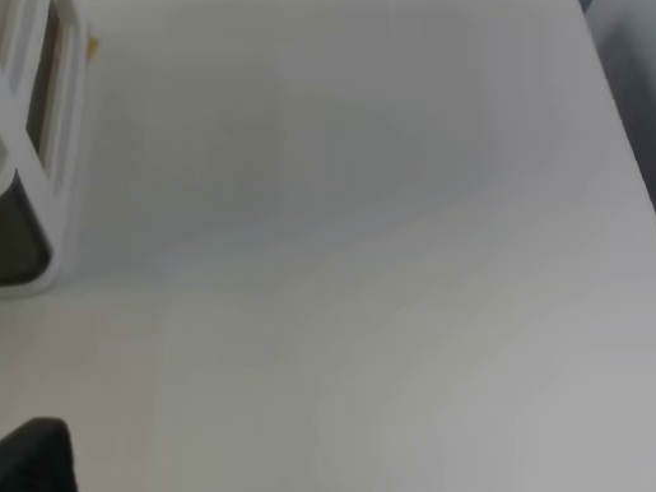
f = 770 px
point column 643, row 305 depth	50 centimeters
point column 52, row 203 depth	47 centimeters
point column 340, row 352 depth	47 centimeters
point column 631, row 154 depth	57 centimeters
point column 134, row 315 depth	47 centimeters
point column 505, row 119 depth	57 centimeters
